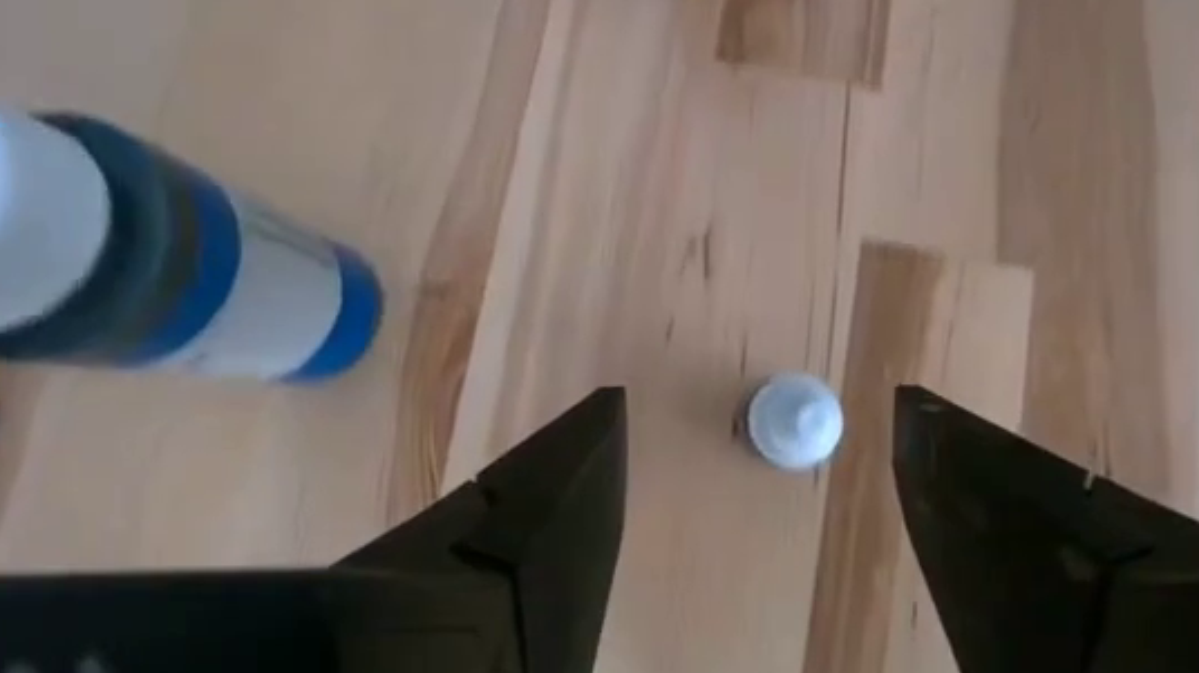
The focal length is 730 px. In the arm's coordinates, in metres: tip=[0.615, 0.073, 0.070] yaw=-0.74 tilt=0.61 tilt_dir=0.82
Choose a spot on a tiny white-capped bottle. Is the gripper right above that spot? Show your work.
Tiny white-capped bottle: pixel (797, 423)
Going straight down, the gripper lands at: (752, 426)
Offset right in the picture ~ 0.008 m
Offset up in the picture ~ 0.000 m
Picture right, in the arm's axes = (cos(yaw), sin(yaw)) = (cos(-0.74), sin(-0.74)) = (0.738, -0.674)
Picture up, in the arm's axes = (-sin(yaw), cos(yaw)) = (0.674, 0.738)
Move = offset right * picture right + offset up * picture up = 0.008 * (0.738, -0.674) + 0.000 * (0.674, 0.738) = (0.006, -0.005) m
Target = tip + move = (0.615, 0.073) + (0.006, -0.005) = (0.621, 0.068) m
Length of the move = sqrt(0.006**2 + (-0.005)**2) = 0.008 m
Lined up (within 0.02 m)? 0.008 < 0.02, so yes
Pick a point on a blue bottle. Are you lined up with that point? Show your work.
Blue bottle: pixel (173, 278)
Going straight down, the gripper lands at: (752, 426)
Offset right in the picture ~ -0.084 m
Offset up in the picture ~ 0.018 m
Picture right, in the arm's axes = (cos(yaw), sin(yaw)) = (cos(-0.74), sin(-0.74)) = (0.738, -0.674)
Picture up, in the arm's axes = (-sin(yaw), cos(yaw)) = (0.674, 0.738)
Move = offset right * picture right + offset up * picture up = -0.084 * (0.738, -0.674) + 0.018 * (0.674, 0.738) = (-0.050, 0.070) m
Target = tip + move = (0.615, 0.073) + (-0.050, 0.070) = (0.565, 0.143) m
Length of the move = sqrt((-0.050)**2 + 0.070**2) = 0.086 m
Lined up (within 0.02 m)? 0.086 >= 0.02, so no
